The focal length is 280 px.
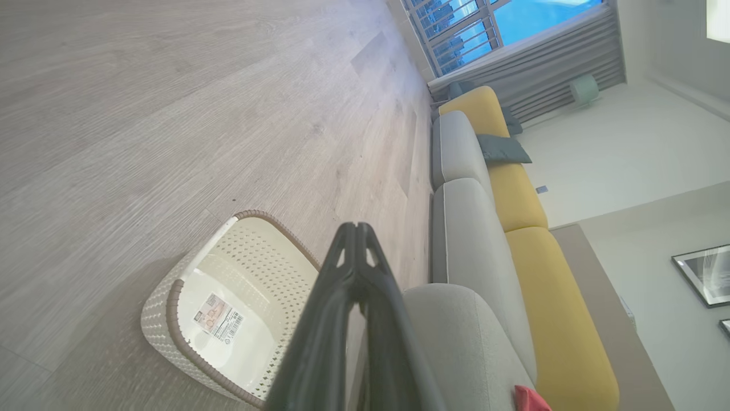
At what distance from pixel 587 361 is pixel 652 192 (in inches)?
63.83

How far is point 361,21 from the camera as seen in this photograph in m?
1.934

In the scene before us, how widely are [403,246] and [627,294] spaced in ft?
5.902

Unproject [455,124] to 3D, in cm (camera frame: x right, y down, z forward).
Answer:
(85.9, -66.9, 256.2)

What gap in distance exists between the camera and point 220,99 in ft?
2.173

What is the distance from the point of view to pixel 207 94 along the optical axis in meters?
0.635

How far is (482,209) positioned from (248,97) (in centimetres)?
137.3

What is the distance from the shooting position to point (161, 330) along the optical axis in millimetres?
332

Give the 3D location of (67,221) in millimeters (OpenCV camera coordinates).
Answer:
(-405, 34, 365)

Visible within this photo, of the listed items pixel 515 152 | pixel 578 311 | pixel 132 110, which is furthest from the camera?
pixel 515 152

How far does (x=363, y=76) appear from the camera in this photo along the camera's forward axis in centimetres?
159.2

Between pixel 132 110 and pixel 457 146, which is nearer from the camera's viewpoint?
pixel 132 110

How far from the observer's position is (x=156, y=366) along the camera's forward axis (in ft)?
1.302

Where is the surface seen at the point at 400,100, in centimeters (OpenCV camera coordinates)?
(29.8, -75.2, 216.6)

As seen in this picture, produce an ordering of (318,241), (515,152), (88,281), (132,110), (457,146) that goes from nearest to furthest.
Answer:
(88,281) → (132,110) → (318,241) → (457,146) → (515,152)

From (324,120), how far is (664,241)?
2.637 meters

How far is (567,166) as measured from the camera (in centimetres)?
272.5

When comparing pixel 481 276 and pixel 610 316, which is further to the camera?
pixel 610 316

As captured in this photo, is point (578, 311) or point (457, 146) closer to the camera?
point (578, 311)

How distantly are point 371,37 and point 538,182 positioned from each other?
214.8cm

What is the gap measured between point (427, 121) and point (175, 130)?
8.519ft

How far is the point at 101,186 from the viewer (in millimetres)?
412

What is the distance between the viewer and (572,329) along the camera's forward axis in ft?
4.582
